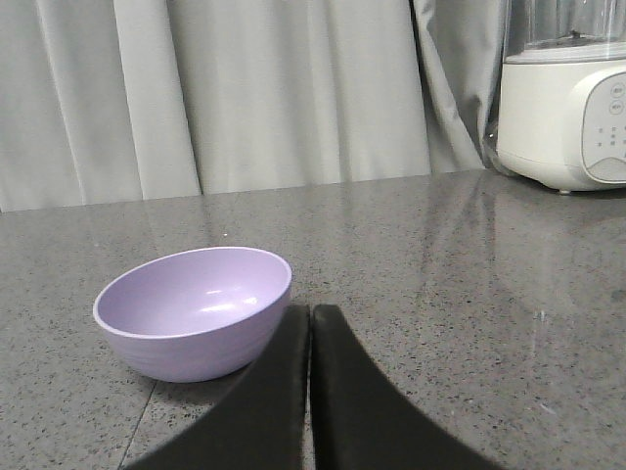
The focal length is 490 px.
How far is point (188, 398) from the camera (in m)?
0.31
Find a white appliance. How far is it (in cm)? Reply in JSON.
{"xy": [566, 109], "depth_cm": 58.2}
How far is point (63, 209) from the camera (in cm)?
78.8
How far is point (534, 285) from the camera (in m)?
0.42
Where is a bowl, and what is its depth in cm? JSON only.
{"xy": [194, 308], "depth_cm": 38.7}
